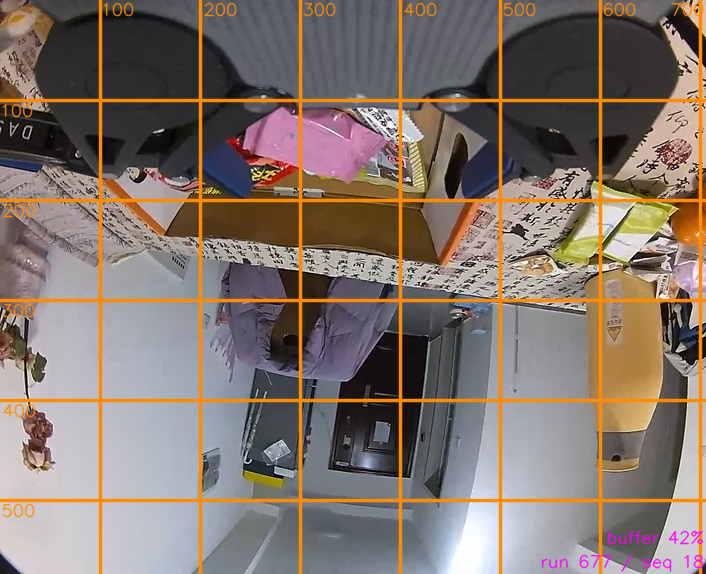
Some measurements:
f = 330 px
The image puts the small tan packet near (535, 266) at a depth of 0.42 m.
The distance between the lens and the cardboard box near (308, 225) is 0.34 m.
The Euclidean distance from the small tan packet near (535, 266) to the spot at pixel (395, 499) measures 4.70 m.
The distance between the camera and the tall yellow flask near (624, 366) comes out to 0.34 m.
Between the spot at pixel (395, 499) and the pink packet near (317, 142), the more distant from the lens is the spot at pixel (395, 499).
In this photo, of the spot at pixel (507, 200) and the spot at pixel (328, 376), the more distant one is the spot at pixel (328, 376).
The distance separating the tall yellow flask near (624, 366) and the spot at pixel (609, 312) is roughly 0.09 m.
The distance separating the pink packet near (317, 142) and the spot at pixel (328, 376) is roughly 1.02 m.
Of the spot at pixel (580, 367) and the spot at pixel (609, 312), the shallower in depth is the spot at pixel (609, 312).
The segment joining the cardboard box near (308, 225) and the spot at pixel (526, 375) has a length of 2.68 m.
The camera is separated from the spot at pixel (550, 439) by 2.22 m.
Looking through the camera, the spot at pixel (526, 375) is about 2.42 m away.
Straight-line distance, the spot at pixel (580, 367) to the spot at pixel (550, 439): 0.71 m.
